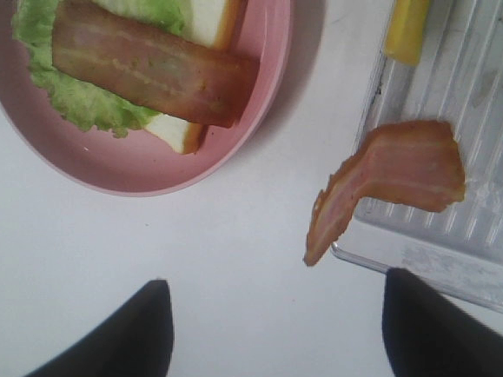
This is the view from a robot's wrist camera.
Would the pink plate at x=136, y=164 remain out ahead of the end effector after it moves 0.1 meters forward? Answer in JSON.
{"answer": true}
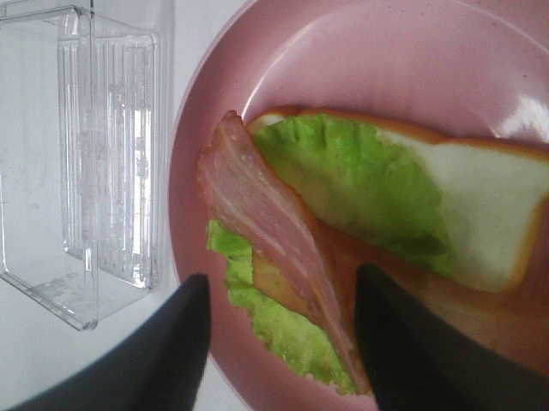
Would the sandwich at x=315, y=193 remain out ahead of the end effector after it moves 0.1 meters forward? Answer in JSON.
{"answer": false}
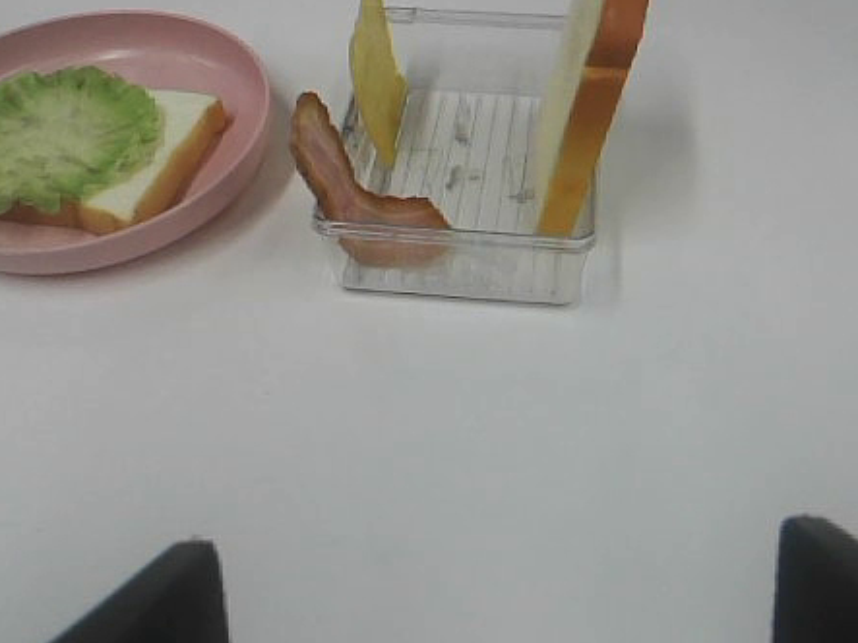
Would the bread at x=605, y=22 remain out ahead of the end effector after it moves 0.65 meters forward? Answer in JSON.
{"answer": false}
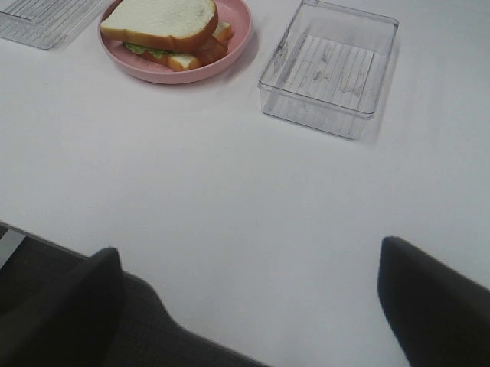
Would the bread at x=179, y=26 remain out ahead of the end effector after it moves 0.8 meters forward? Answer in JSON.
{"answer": false}
